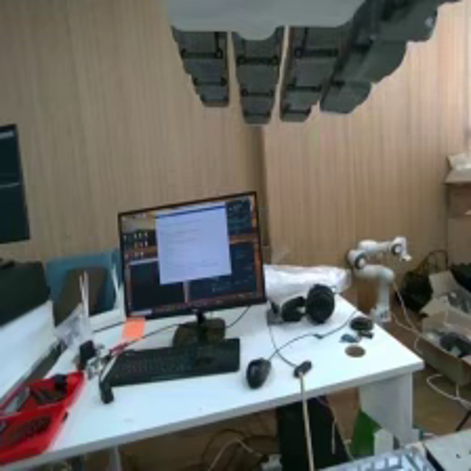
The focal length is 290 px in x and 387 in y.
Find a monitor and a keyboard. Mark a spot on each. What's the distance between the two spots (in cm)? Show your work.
Monitor: at (205, 255), depth ≈ 107.9 cm
Keyboard: at (131, 366), depth ≈ 94.1 cm
Offset across the image ≈ 35.1 cm
Depth offset = 107.9 - 94.1 = 13.8 cm
Straight-line distance = sqrt(offset across the image^2 + depth offset^2) = sqrt(35.1^2 + 13.8^2) = 37.7 cm
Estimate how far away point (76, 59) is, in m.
2.504
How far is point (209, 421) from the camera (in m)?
0.733
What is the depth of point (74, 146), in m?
2.556
